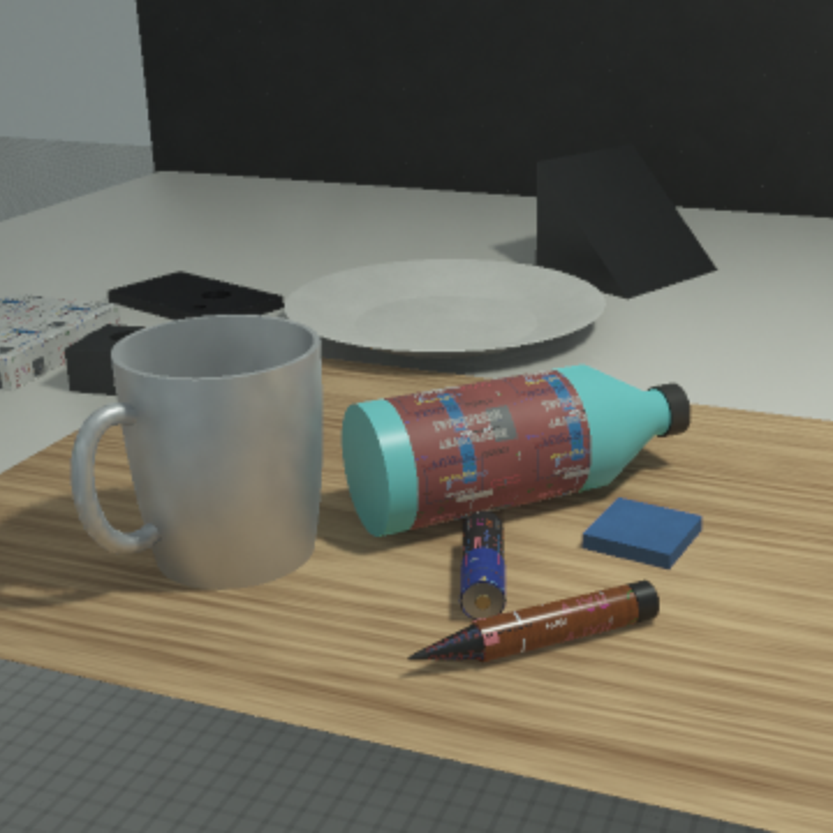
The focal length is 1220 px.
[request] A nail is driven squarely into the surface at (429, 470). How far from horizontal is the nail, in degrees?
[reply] 15 degrees
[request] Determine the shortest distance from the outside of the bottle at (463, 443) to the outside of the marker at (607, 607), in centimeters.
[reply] 9 centimeters
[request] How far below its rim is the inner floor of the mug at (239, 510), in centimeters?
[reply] 10 centimeters
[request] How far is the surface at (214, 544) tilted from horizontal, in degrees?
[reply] 82 degrees
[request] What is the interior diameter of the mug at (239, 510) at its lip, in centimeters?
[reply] 9 centimeters
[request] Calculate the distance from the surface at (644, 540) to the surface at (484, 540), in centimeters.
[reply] 8 centimeters
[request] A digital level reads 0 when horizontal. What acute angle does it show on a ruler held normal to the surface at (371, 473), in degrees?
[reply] 0 degrees
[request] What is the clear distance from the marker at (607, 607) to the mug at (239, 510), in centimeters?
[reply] 10 centimeters
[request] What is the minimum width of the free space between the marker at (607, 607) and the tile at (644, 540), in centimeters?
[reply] 4 centimeters
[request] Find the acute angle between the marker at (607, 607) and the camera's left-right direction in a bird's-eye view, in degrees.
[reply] 20 degrees
